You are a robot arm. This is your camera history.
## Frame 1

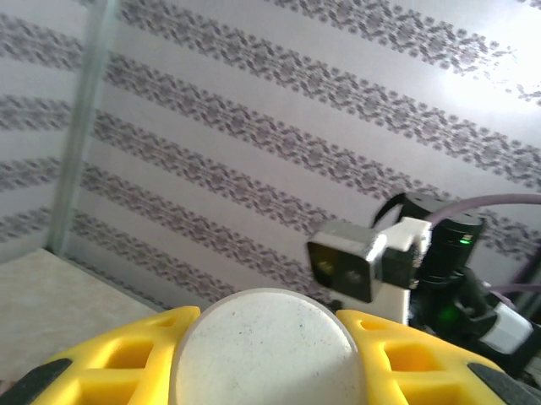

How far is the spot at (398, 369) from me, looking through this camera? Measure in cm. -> 6.1
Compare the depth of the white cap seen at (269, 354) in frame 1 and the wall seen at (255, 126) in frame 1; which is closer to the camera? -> white cap
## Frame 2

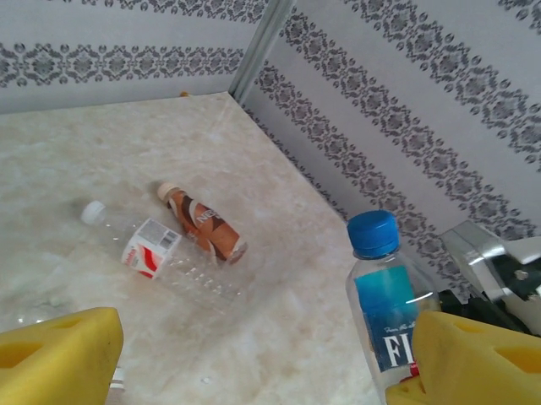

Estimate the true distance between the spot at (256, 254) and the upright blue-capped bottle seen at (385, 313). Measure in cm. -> 34.9
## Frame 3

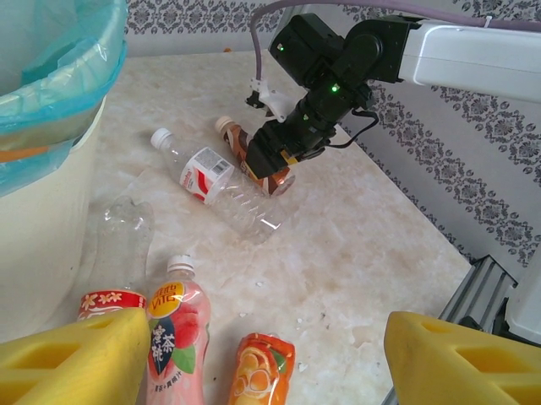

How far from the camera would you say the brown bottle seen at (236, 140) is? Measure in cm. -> 53.2
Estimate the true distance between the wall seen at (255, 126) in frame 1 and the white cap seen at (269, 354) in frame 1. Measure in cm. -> 66.3
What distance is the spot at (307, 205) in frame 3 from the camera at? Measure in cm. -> 58.4
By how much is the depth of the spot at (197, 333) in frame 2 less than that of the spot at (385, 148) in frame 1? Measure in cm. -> 21.9
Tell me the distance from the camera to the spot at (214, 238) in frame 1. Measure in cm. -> 78.2
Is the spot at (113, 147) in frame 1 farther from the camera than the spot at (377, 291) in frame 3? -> Yes.
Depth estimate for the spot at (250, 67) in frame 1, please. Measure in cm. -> 67.0
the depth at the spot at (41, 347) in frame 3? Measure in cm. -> 7.0
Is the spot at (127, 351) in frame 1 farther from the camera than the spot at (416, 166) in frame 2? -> No.
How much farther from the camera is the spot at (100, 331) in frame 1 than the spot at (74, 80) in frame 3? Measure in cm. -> 53.3
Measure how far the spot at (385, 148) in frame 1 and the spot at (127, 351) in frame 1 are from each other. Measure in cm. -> 65.5
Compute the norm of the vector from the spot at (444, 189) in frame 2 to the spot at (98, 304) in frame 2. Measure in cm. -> 62.1
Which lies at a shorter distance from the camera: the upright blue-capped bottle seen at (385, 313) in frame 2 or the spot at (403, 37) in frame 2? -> upright blue-capped bottle seen at (385, 313) in frame 2
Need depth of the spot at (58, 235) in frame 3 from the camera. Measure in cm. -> 22.3
